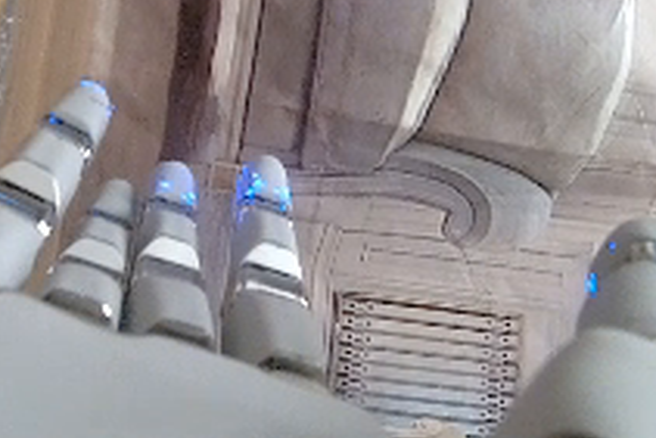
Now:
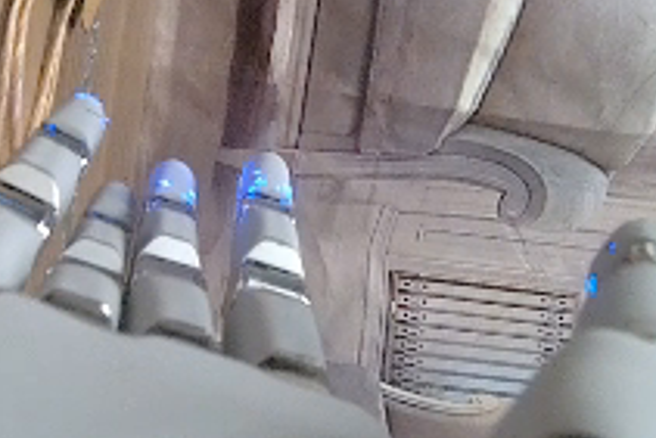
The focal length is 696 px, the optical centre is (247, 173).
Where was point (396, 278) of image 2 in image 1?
[340, 298]
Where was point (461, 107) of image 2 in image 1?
[405, 123]
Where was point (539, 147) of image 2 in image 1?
[483, 166]
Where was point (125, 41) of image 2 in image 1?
[53, 44]
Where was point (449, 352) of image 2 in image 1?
[393, 375]
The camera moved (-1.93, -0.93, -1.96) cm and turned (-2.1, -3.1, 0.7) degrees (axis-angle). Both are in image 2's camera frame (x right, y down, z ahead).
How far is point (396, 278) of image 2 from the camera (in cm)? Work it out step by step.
In image 1: (340, 298)
Lens distortion: small, but non-square pixels can throw off triangulation
Depth by eye ≈ 65.8 cm
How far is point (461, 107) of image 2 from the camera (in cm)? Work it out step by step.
In image 1: (405, 123)
Lens distortion: small
With the camera's turn undone = (405, 123) rotated by (2.1, 3.1, -0.7) degrees = (445, 94)
Parallax in x = 445 − 461 = -16 px
Pixels from centre = 445 − 247 = 198 px
Depth = (focal length × move right − pixels from centre × move ahead) / parallax = (696 × (-1.93) − 198 × (-1.96)) / (-16) = (-1343.28 − (-388.08)) / (-16) = -955.2 / (-16) = 59.7 cm
